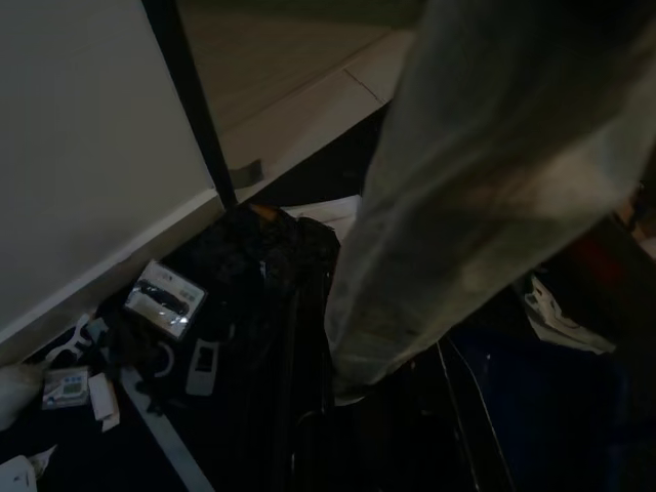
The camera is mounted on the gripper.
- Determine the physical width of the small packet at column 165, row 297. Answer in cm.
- 12 cm
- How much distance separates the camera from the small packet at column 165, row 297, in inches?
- 28 in
